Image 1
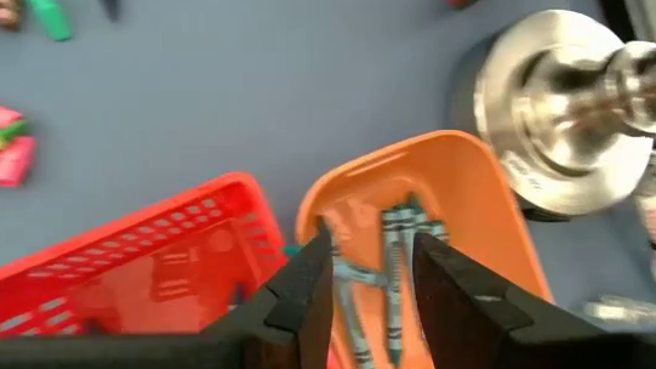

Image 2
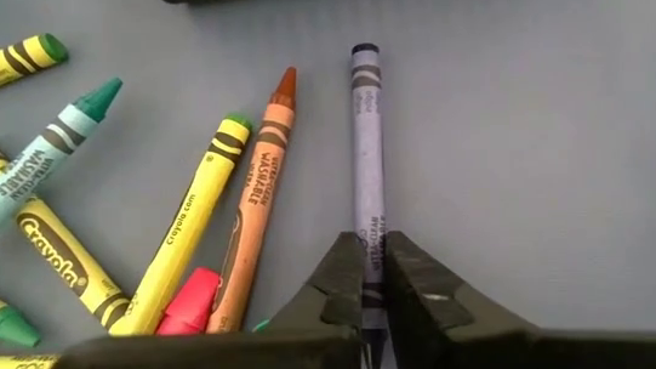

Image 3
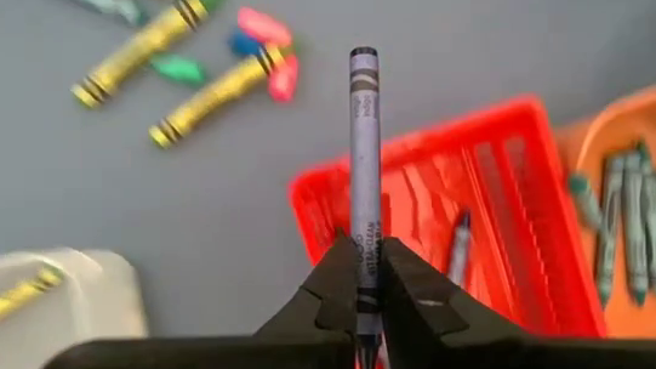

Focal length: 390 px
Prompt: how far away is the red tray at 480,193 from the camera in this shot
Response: 0.221 m

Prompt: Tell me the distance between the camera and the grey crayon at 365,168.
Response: 0.110 m

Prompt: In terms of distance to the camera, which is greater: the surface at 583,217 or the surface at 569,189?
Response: the surface at 583,217

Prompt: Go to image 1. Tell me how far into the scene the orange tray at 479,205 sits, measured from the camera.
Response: 0.207 m

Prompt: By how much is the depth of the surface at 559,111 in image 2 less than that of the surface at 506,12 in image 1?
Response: 0.153 m

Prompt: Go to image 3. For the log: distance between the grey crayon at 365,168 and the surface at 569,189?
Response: 0.110 m

